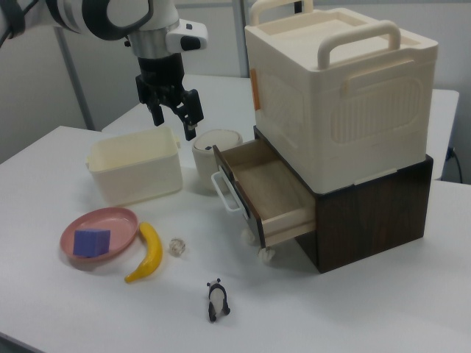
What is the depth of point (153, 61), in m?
0.753
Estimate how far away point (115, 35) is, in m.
0.646
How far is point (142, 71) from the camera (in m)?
0.772
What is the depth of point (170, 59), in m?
0.755
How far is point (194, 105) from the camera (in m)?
0.785
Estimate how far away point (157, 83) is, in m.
0.768
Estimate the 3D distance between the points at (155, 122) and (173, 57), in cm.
16.7
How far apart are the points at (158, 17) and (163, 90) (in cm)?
14.4
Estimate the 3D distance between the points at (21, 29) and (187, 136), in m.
0.319
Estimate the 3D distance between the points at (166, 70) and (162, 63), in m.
0.014
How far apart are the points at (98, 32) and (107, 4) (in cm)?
4.3
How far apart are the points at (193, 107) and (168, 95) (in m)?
0.054
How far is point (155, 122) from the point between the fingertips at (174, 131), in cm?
4.6
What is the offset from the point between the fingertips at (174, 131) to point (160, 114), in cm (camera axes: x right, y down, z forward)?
-3.1, -3.5, 1.4
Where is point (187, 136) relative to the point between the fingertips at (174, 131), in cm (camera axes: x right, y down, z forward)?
2.9, 1.4, -4.0
